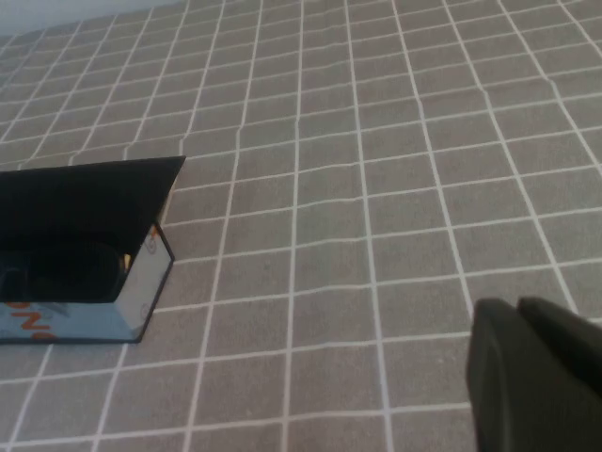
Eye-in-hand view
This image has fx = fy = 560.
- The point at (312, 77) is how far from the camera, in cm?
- ~51.4 centimeters
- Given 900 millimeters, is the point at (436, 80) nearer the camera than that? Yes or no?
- yes
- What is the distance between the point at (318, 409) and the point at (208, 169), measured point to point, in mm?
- ~226 millimeters
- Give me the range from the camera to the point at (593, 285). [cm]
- ~29.7 centimeters
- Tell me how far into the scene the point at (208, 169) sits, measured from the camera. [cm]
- ~43.9 centimeters
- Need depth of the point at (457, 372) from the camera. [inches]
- ~10.8 inches
